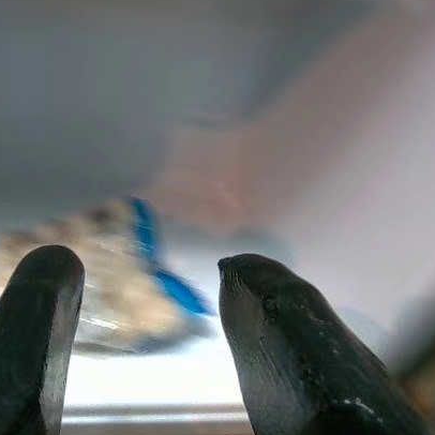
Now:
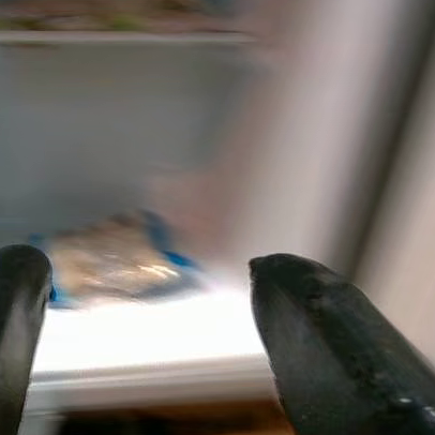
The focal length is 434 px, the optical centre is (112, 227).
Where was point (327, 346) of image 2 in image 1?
on the gripper
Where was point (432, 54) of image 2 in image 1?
out of view
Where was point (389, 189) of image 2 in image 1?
out of view
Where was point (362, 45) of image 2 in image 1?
out of view
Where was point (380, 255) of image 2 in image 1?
out of view
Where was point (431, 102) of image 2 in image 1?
out of view
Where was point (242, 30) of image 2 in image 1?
out of view
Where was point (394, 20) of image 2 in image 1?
out of view
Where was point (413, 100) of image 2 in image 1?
out of view
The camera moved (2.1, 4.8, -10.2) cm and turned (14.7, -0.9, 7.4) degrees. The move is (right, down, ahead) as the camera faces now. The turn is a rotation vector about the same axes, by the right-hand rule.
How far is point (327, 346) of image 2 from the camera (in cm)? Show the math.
In image 1: it moves with the camera, so can't triangulate
Depth by eye ≈ 6.6 cm
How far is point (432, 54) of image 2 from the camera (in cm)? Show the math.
In image 1: out of view, so can't triangulate
Depth by eye ≈ 18.7 cm
